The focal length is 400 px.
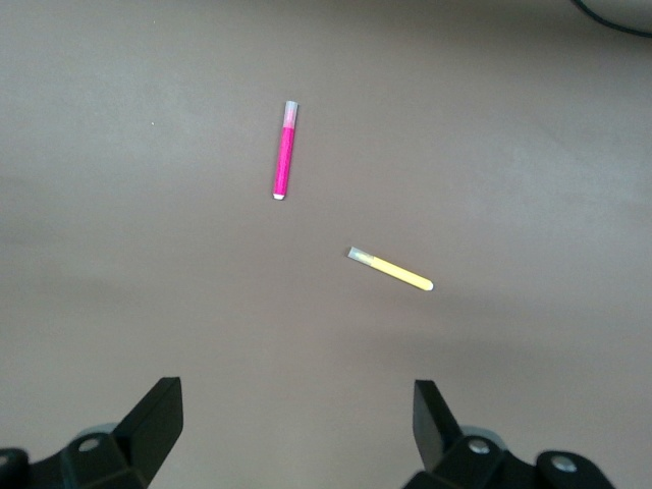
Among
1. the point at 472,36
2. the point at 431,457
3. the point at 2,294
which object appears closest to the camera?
the point at 431,457

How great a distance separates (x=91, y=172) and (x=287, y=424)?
470 millimetres

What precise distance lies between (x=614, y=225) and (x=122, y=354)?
2.481ft

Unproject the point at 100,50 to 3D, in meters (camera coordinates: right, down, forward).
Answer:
(-0.307, -0.264, 0.525)

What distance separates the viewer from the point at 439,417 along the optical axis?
4.71 inches

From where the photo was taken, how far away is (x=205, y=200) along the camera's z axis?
1.829 feet

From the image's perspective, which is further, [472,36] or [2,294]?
[2,294]

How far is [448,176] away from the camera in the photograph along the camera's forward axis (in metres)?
0.560

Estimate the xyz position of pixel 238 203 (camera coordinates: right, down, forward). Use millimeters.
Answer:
(-127, -61, 559)

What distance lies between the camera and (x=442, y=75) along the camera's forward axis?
1.772 feet

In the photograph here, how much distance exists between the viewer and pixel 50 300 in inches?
22.57

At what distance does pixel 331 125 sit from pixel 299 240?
168 mm

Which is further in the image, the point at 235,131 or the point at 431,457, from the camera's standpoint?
the point at 235,131

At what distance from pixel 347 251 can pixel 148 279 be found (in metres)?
0.293

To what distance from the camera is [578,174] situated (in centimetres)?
56.4

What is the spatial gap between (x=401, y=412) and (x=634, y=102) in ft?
1.847

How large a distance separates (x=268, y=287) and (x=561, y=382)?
0.478 meters

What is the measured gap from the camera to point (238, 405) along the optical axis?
0.604 m

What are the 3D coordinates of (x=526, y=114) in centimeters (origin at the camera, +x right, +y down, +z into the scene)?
(27.8, -18.5, 55.0)

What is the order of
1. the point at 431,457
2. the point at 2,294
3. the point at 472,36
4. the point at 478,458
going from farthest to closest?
the point at 2,294, the point at 472,36, the point at 431,457, the point at 478,458

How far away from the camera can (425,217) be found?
56.8 cm

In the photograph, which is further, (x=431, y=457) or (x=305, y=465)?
(x=305, y=465)

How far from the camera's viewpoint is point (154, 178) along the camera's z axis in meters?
0.551
